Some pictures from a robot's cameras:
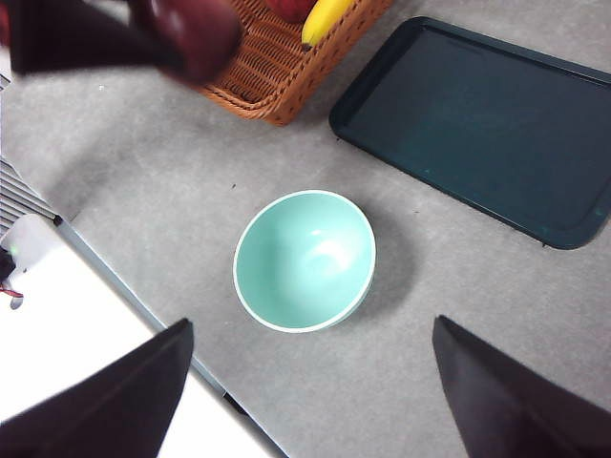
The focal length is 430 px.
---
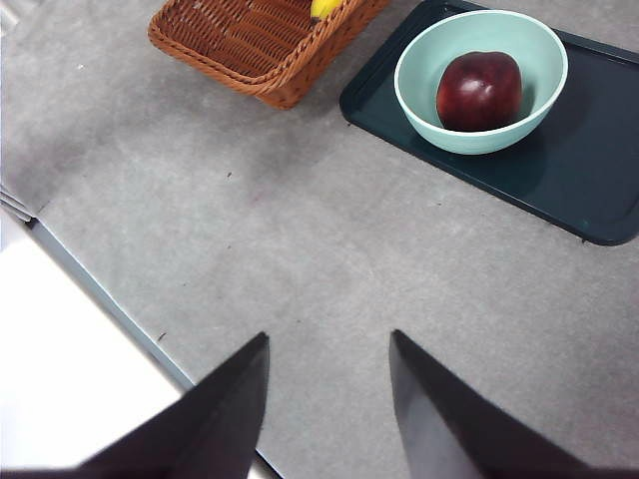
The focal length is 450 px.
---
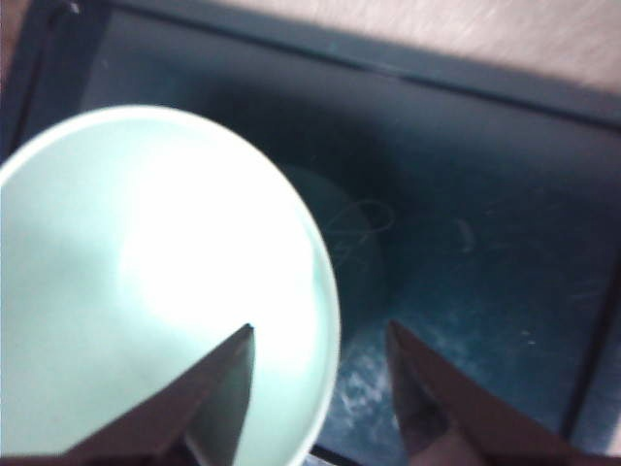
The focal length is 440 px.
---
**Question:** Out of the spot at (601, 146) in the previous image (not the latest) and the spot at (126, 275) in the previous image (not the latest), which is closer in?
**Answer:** the spot at (601, 146) in the previous image (not the latest)

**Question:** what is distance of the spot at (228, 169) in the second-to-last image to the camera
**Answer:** 429 mm

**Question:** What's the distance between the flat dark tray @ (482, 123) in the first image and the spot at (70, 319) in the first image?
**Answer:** 460 mm

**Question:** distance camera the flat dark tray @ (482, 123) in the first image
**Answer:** 395 mm

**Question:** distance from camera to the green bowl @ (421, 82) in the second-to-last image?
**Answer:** 371 mm

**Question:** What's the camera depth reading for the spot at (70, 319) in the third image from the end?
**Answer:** 460 mm

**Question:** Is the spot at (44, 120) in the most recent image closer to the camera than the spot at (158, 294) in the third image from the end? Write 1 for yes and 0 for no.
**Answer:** 1

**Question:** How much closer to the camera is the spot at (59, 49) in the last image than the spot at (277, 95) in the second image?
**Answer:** 217 mm

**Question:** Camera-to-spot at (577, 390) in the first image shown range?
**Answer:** 296 mm

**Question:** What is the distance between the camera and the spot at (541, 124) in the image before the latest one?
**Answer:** 360 mm

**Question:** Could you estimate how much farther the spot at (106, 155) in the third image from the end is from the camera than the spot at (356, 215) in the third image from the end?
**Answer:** 196 mm

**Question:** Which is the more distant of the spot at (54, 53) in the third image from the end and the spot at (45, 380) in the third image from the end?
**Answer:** the spot at (45, 380) in the third image from the end

